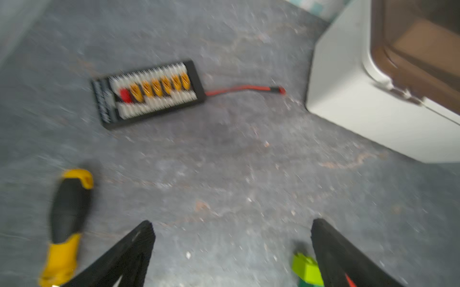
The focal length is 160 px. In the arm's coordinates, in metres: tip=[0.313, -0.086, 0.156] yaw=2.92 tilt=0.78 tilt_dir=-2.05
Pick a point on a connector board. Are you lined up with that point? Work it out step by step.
Connector board: pixel (149, 93)
Spot straight below the gripper: (206, 205)
Offset right in the picture ≈ -0.090 m
Offset up in the picture ≈ 0.147 m
Picture right, in the arm's axes = (cos(yaw), sin(yaw)) = (cos(2.92), sin(2.92)) = (-0.976, 0.220)
Picture up, in the arm's axes = (-sin(yaw), cos(yaw)) = (-0.220, -0.976)
Move = offset right · picture right + offset up · picture up = -0.090 · (-0.976, 0.220) + 0.147 · (-0.220, -0.976) = (0.056, -0.163) m
Target = tip + move = (0.313, -0.086) + (0.056, -0.163) = (0.369, -0.249) m
Length of the move = √(0.056² + (-0.163)²) = 0.172 m
Lined up (within 0.02 m)? 0.172 ≥ 0.02, so no
